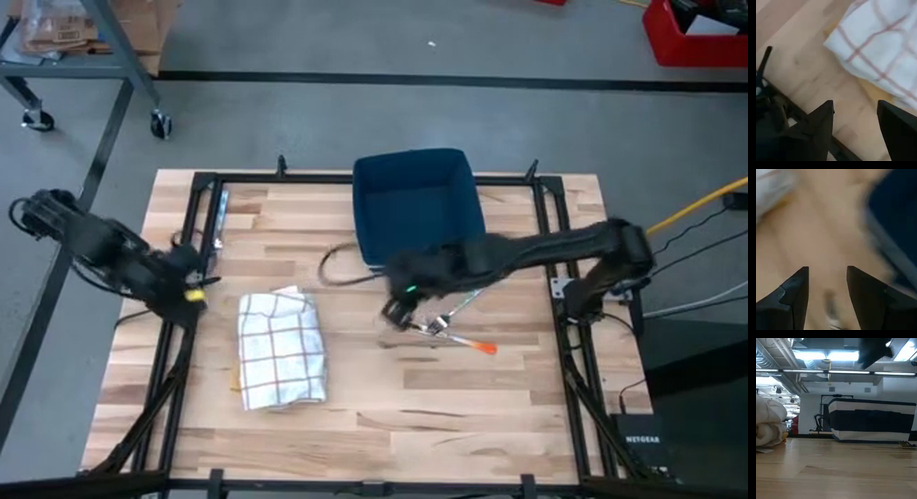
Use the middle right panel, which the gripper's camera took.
Which is the more faraway one, the spot at pixel <826, 235> or the spot at pixel <800, 275>?
Answer:
The spot at pixel <826, 235>.
Estimate the camera's range to the spot at pixel <765, 226>. I need it in metres.
Answer:
Roughly 0.302 meters.
How far away from the viewer does the spot at pixel <860, 268> sit? I need it in metres.
Answer:
Roughly 0.294 meters.
Tell me the distance from the camera to the spot at pixel <762, 213>. I need it in metres.
Answer:
Roughly 0.278 meters.
Find the depth of the spot at pixel <795, 214>. I need it in metres.
Answer:
Roughly 0.309 meters.
Let me check the distance from the spot at pixel <903, 225> to the spot at pixel <762, 213>. I need it in metres.
Answer:
Roughly 0.266 meters.
